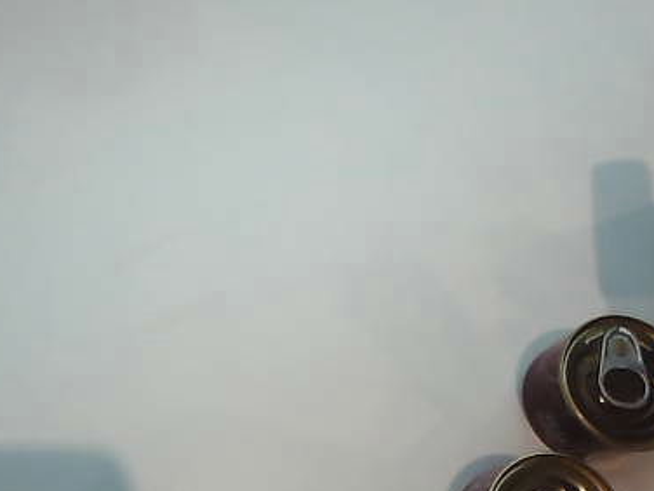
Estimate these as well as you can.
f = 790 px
[request] Which lies at a shorter distance from the camera: the point at <376, 100> or the point at <54, 213>?
[reply] The point at <54, 213>
[request] Which lies at a shorter distance from the camera: the point at <585, 28> or the point at <486, 235>?
[reply] The point at <486, 235>
[request] From this vantage point, how far off is the point at <30, 101> (centimeters)?
[reply] 34.3 centimeters
[request] What's the distance to the point at <400, 284> from the camera position (centimeters)?
[reply] 34.4 centimeters
[request] I'm checking: the point at <406, 357> further than 60 centimeters from the camera?
[reply] No
[request] Find the real distance, not the image one, between the point at <406, 357> and the point at <400, 284>. I need it in centimeters.
[reply] 3.3 centimeters
[request] Please give distance of the point at <486, 235> from the point at <30, 101>. I need it in centimeters.
[reply] 20.9 centimeters
[request] Work out how far the point at <585, 28> is from the point at <54, 213>. I need it in centimeters.
[reply] 28.2 centimeters
